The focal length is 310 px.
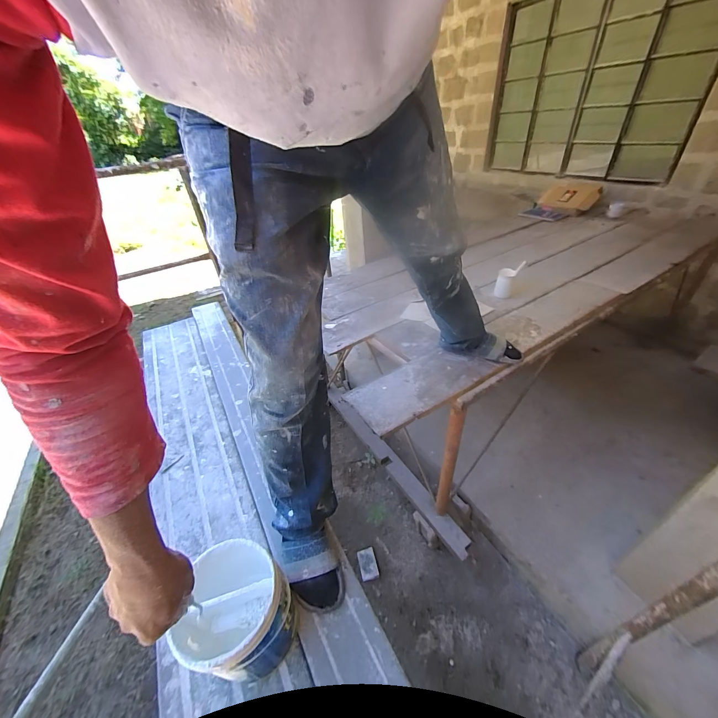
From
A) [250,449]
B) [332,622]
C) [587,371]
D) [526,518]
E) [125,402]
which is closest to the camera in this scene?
[125,402]

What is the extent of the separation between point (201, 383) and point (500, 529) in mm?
1362

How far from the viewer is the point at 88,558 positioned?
1.412m

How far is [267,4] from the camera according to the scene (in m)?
0.145

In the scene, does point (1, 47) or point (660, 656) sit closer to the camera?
point (1, 47)

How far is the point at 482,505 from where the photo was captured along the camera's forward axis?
142.1 cm

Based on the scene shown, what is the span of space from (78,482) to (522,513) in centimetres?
155.8

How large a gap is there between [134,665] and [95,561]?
49.0 centimetres

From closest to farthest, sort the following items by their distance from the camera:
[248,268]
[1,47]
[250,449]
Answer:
[1,47] < [248,268] < [250,449]

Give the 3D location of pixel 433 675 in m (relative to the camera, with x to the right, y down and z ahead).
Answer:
(0.258, 1.100, 1.095)

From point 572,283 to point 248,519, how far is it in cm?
160.3

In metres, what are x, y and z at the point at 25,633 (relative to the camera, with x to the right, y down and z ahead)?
(-1.274, 1.050, 1.202)

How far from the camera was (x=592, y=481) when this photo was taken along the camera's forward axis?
1429 millimetres

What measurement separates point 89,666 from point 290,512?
1209 mm

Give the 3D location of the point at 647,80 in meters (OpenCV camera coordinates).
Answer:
(1.674, -1.616, 1.829)

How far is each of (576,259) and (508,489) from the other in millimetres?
1226

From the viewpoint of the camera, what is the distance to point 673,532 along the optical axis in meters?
0.933

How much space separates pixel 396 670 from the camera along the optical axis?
0.558m

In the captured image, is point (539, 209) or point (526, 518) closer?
point (526, 518)

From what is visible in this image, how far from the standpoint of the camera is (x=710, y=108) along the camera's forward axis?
5.419ft

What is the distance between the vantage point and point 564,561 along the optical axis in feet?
3.955

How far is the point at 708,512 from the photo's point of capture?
842mm

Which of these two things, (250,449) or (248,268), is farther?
(250,449)
